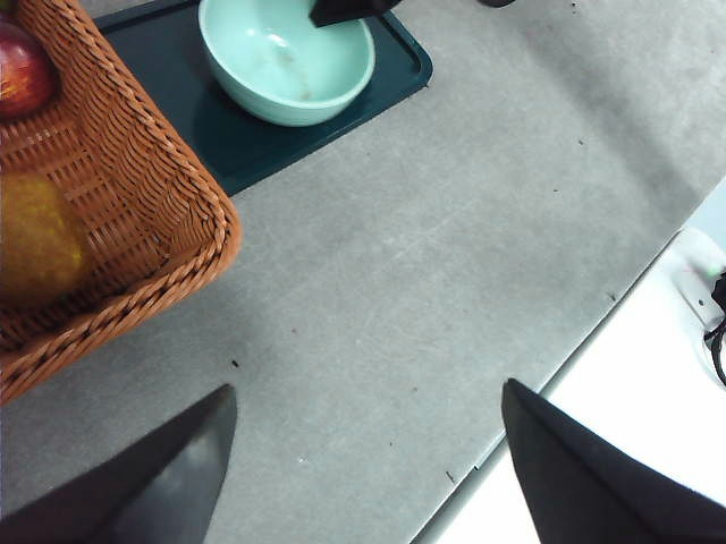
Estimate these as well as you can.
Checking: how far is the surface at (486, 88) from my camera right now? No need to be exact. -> 19in
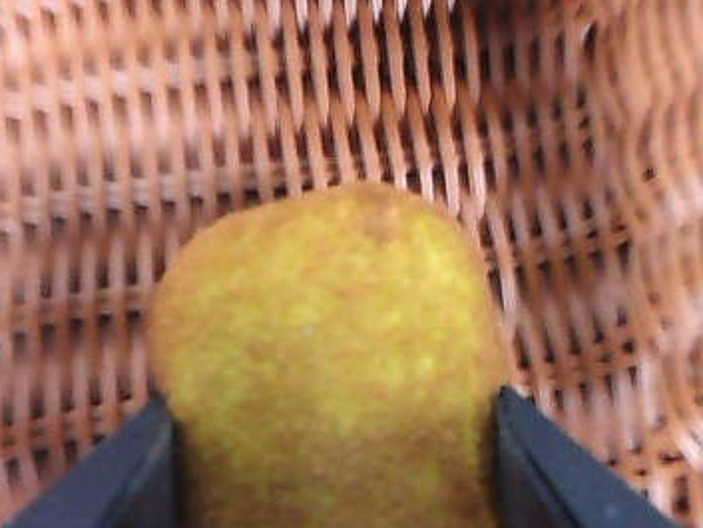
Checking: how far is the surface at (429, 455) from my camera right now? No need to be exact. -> 4in
